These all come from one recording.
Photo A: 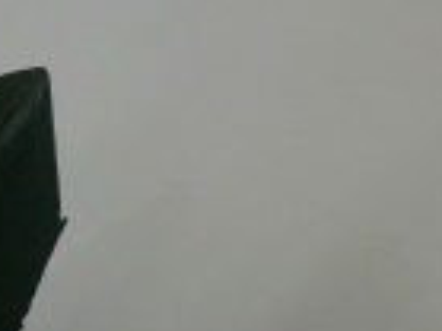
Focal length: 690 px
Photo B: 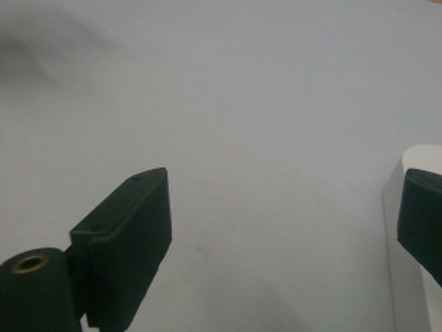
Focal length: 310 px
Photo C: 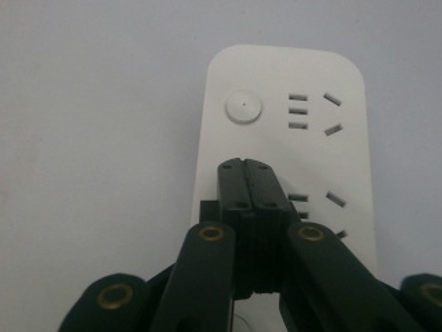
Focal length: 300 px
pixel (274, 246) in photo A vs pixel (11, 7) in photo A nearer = pixel (274, 246) in photo A
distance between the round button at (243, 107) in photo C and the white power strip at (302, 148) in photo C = 27 millimetres
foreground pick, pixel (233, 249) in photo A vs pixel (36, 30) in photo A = pixel (233, 249) in photo A
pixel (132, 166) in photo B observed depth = 205 millimetres
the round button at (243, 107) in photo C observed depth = 118 millimetres
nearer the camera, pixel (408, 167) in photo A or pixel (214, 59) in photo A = pixel (408, 167) in photo A
